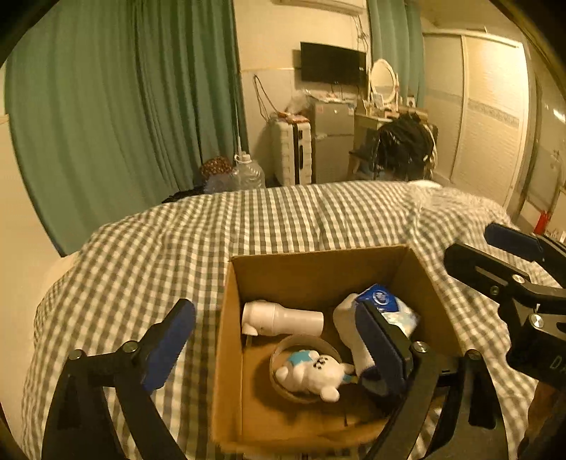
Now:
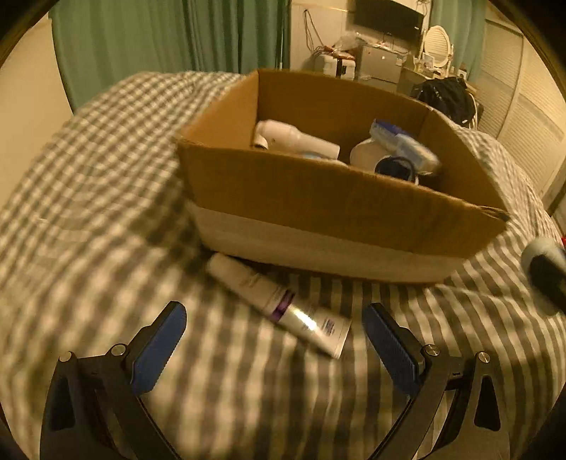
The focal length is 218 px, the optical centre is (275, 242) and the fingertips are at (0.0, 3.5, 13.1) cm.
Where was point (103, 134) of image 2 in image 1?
[89, 316]
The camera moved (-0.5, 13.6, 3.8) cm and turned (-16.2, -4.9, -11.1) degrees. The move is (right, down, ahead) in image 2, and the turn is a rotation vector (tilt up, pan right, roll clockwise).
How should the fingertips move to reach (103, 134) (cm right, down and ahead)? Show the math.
Match in image 1: (89, 316)
Lens distortion: too large to triangulate
Estimated depth ≈ 16.4 cm
Right of the camera ≈ -19.2 cm
Down from the camera ≈ -12.0 cm
Offset = (right, down, depth) - fingertips = (-19.2, -12.0, 16.4) - (0.0, 3.5, 13.1) = (-19.2, -15.5, 3.3) cm
Would closing now pinch that exact spot? no
